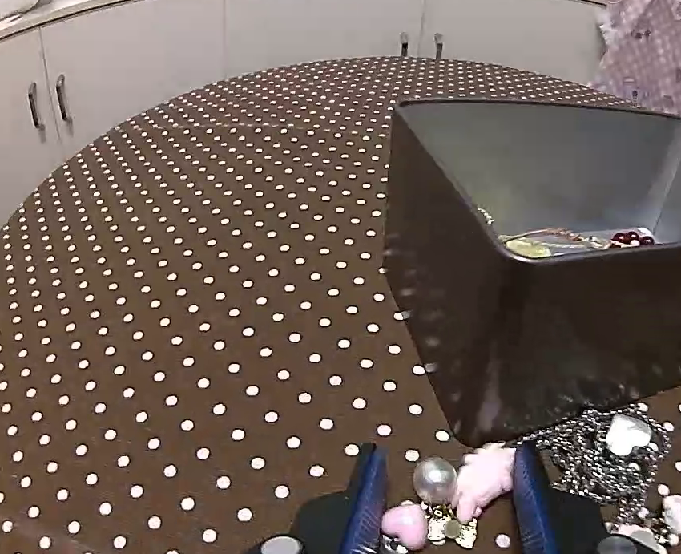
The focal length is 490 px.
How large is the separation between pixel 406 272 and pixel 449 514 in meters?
0.080

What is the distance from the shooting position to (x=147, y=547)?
0.365 feet

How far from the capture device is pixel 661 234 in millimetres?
208

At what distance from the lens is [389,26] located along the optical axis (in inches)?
34.12

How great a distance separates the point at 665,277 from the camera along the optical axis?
0.101 metres

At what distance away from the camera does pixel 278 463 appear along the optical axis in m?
0.132

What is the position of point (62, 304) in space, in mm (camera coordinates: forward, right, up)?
(187, -120, -8)

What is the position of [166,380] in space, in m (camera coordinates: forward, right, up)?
(0.156, -0.059, -0.032)

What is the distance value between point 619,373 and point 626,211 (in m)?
0.117

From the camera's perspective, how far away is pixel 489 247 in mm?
98

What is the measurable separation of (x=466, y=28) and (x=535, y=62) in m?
0.177

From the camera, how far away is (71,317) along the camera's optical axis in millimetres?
181

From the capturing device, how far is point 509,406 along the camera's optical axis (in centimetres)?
12.2

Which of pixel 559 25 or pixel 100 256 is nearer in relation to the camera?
pixel 100 256

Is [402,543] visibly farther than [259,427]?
No

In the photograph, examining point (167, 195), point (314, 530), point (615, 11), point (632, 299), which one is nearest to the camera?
point (314, 530)

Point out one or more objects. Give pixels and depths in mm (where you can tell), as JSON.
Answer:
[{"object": "pearl", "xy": [435, 479], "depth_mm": 113}, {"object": "tin", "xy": [607, 286], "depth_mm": 99}, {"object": "table", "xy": [167, 286], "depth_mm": 192}, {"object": "grey chain", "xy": [599, 463]}]

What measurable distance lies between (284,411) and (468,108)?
0.118m
